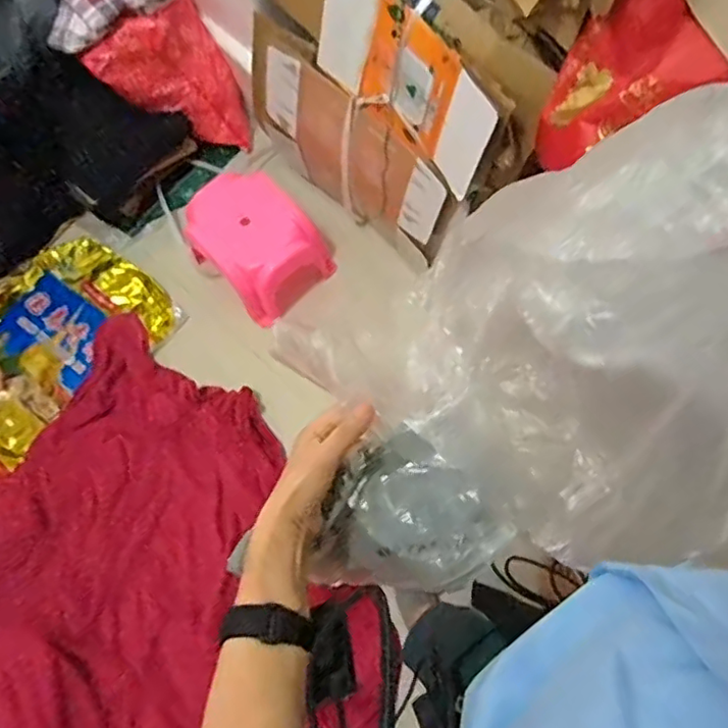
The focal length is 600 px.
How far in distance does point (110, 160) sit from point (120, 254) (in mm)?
218

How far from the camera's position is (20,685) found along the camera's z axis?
1.20 metres

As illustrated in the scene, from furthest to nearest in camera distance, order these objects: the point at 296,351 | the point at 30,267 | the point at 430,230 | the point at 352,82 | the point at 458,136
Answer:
1. the point at 30,267
2. the point at 430,230
3. the point at 352,82
4. the point at 458,136
5. the point at 296,351

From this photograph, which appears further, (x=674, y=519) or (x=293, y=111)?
(x=293, y=111)

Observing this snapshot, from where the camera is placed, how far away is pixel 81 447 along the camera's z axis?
138.4 cm

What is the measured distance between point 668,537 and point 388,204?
0.99 m

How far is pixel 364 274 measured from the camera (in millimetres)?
1625

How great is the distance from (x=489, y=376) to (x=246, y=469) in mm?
984

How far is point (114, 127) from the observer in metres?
1.47

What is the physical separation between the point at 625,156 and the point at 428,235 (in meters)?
0.87

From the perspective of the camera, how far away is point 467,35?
0.96 metres

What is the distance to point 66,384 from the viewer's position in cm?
144.2

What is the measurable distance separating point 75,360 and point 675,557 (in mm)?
1375

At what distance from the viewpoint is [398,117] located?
43.76 inches

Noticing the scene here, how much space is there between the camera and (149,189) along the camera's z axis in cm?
154.3

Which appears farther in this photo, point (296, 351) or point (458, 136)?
point (458, 136)

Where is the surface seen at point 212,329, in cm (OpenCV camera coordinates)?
(-39.7, -8.9, 163.8)

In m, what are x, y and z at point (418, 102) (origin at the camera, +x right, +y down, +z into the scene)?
(0.099, -0.458, 1.064)

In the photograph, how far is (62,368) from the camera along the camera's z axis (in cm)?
145.2

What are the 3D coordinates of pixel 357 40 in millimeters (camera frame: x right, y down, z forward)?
(-8, -564, 1068)

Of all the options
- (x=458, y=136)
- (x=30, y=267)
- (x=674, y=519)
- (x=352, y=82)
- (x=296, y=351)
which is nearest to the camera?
(x=674, y=519)

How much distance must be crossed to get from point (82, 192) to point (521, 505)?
1.38 m

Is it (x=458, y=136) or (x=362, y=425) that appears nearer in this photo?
(x=362, y=425)
